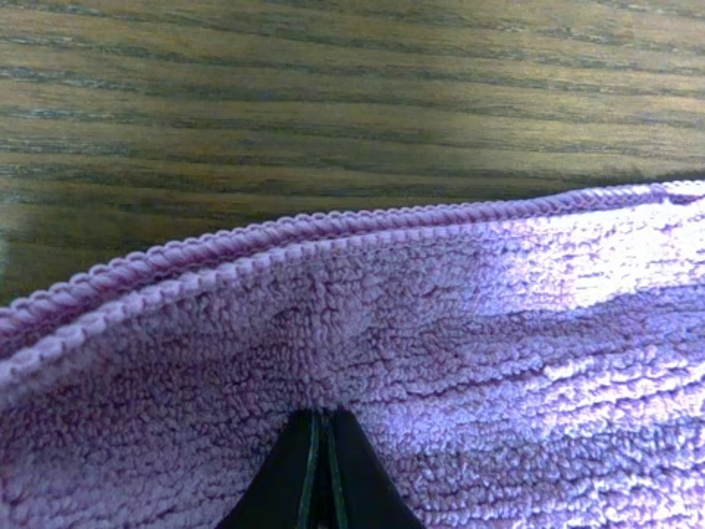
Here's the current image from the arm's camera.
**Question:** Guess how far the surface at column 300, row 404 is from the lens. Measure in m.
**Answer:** 0.092 m

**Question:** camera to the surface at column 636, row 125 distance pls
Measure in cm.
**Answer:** 11.5 cm

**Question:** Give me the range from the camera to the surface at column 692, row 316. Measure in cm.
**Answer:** 11.8 cm

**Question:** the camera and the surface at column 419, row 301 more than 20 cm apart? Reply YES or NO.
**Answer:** NO

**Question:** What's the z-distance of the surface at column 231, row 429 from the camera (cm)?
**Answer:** 8.9 cm

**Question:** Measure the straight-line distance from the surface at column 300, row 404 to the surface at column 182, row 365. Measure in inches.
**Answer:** 0.9 in

